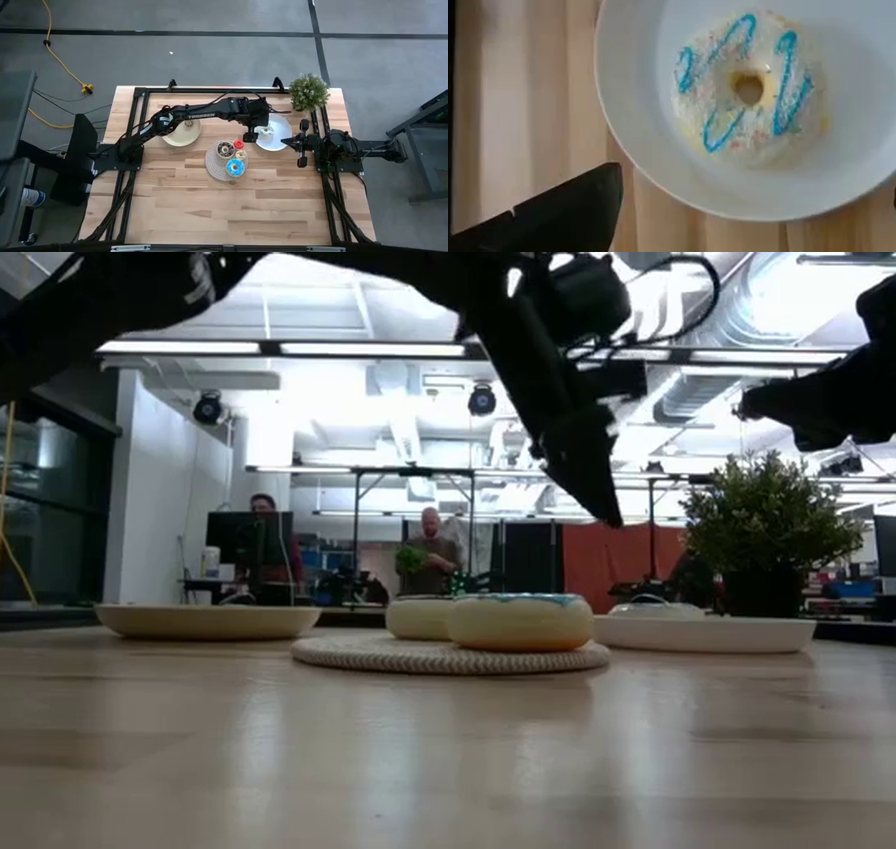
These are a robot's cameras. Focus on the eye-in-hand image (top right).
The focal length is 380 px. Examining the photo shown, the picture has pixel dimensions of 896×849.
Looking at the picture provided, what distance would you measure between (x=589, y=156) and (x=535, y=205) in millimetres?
170

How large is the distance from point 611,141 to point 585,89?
1.55 inches

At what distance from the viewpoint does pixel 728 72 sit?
0.641ft

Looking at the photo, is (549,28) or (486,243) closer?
(486,243)

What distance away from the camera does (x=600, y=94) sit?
0.23 meters

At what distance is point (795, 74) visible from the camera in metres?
0.18

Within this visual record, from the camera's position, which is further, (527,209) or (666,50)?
(666,50)

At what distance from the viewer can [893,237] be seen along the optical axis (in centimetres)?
17.6

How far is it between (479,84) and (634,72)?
12.8 cm

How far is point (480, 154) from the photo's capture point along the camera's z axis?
282mm

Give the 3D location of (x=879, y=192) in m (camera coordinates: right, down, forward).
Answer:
(0.106, 0.034, 0.181)

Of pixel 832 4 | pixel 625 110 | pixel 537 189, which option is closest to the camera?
pixel 832 4

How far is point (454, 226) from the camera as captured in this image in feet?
0.93

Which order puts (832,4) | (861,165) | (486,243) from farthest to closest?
(832,4) → (861,165) → (486,243)

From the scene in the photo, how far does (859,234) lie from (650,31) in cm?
16.4

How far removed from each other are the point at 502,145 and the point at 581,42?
8.8cm

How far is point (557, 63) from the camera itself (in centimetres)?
26.7

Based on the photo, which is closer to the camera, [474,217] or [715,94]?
[715,94]

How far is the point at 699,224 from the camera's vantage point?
0.22 m

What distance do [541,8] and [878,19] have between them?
0.721 ft

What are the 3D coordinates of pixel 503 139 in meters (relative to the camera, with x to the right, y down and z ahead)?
(-0.112, 0.009, 0.276)

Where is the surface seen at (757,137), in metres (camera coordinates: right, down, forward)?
(0.042, 0.006, 0.182)

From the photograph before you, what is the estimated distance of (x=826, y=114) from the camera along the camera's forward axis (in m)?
0.19
